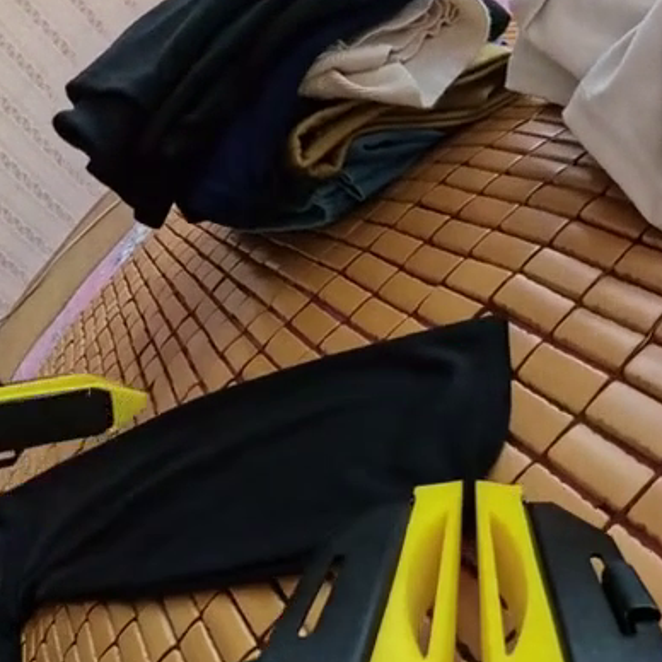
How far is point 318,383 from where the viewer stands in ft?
0.852

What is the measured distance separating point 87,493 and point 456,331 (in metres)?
0.299

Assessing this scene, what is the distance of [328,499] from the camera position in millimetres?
210

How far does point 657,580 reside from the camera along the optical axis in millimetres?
111

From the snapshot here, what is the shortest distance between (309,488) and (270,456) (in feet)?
0.122

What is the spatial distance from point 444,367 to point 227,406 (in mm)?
142

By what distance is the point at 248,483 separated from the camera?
0.249 meters

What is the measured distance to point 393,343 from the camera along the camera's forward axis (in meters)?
0.242

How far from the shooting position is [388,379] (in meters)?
0.233

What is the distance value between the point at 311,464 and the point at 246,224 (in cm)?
20.9

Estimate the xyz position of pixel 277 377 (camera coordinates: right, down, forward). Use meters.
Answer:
(-0.031, 0.026, 0.282)

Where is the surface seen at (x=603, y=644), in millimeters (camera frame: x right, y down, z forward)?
(41, 47, 54)

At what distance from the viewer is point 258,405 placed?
278 millimetres

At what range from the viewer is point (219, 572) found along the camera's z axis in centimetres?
22.4

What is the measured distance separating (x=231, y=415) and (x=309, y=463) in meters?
0.077

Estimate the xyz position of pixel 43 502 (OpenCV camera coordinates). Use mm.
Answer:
(-270, 130, 391)

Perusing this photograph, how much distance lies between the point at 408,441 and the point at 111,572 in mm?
224

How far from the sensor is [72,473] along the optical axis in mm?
380
